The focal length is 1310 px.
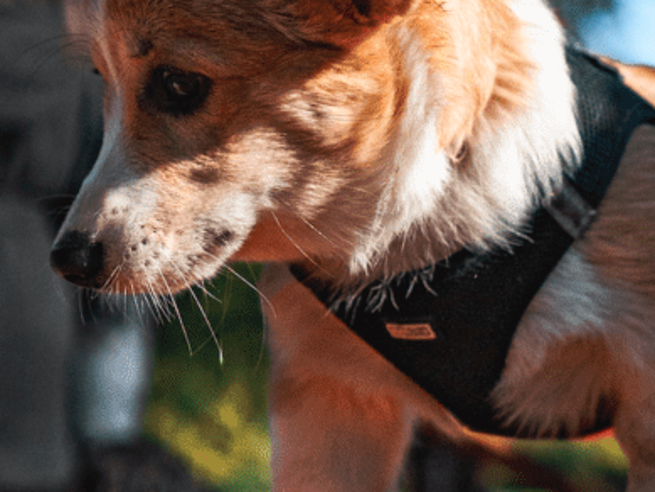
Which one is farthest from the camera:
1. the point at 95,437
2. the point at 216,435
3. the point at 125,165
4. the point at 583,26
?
the point at 583,26

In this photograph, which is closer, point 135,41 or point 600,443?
point 135,41

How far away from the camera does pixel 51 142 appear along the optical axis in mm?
4834

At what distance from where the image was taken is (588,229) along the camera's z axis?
7.24 feet

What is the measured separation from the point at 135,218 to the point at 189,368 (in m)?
10.5

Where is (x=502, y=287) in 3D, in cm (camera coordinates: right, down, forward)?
(28, 7, 213)

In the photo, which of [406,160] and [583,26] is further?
[583,26]

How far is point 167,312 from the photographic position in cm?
225

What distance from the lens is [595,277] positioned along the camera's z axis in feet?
7.15

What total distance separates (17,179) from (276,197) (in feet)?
9.39

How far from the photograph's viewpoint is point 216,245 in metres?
2.12

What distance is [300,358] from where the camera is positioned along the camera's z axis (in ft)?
7.69

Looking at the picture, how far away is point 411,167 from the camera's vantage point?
2143 mm

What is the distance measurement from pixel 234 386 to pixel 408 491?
14.9ft

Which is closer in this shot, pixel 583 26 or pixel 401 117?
pixel 401 117

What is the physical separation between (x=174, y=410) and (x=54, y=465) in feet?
24.6

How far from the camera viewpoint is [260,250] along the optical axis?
224 cm

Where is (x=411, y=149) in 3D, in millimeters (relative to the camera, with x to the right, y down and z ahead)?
(138, -160, 2152)

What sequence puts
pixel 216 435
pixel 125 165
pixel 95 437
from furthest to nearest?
1. pixel 216 435
2. pixel 95 437
3. pixel 125 165

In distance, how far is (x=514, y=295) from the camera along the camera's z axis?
6.99ft

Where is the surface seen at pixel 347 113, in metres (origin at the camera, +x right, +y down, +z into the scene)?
(0.03, -0.22, 2.15)

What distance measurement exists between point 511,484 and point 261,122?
1193cm

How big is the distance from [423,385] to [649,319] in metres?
0.38
